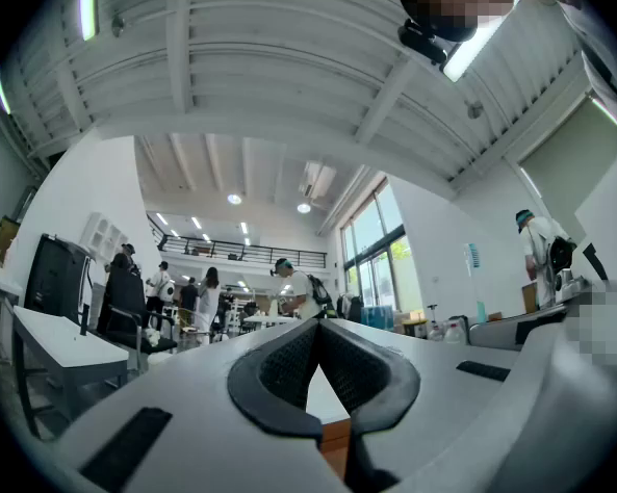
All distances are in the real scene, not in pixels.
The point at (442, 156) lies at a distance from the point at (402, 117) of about 0.93 m.
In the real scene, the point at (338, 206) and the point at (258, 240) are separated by 3.64 m, point to point.
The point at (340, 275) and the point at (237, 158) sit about 5.73 m from each other.
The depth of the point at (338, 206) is 5.63 m.
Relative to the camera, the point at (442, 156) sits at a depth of 1.56 m.
